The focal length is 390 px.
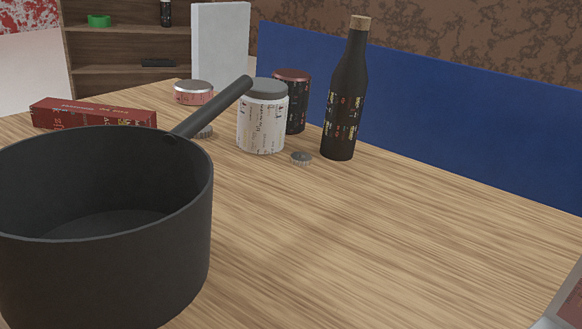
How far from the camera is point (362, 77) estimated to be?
60.5 cm

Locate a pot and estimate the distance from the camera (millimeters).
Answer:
(103, 201), 465 millimeters

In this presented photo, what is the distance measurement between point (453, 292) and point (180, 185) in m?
0.33

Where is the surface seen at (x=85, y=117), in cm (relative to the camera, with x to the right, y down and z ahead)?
(-33.7, -7.7, 63.8)

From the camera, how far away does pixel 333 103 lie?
24.74 inches

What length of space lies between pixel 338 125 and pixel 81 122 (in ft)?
1.39

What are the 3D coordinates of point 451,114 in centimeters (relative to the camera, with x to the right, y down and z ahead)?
(40.2, -12.6, 97.3)

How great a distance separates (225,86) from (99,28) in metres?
0.71

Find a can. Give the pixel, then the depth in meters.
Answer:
[192, 92], 0.799 meters

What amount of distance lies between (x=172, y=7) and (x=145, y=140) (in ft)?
6.94

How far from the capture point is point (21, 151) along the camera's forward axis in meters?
0.38

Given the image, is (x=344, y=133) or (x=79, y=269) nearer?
(x=79, y=269)

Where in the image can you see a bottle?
(346, 95)

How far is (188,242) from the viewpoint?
1.084 ft

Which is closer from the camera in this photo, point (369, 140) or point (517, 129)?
point (517, 129)

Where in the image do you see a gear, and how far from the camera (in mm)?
(300,158), 640 mm

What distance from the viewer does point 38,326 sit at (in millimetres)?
305

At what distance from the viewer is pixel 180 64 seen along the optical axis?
2406 millimetres

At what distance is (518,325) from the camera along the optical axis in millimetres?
391

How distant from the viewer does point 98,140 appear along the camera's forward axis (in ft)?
1.41

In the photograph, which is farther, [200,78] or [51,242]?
[200,78]
